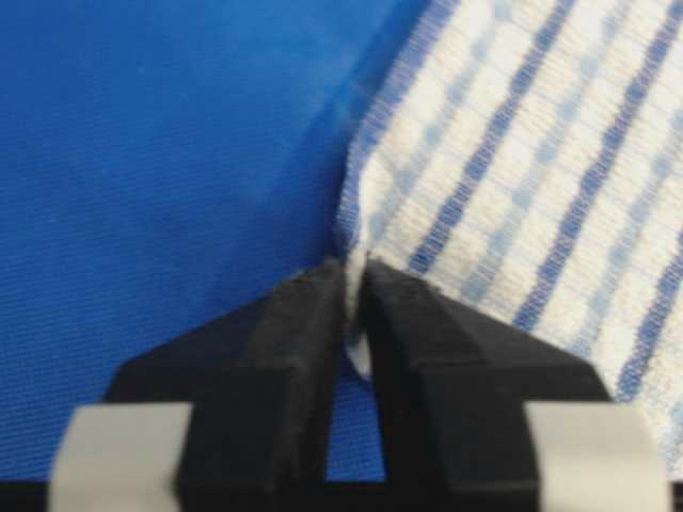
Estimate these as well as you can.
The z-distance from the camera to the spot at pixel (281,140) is 171 mm.
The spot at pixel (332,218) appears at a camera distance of 168 mm.
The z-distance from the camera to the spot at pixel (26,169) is 171 mm.
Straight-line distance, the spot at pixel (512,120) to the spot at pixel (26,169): 127 mm.
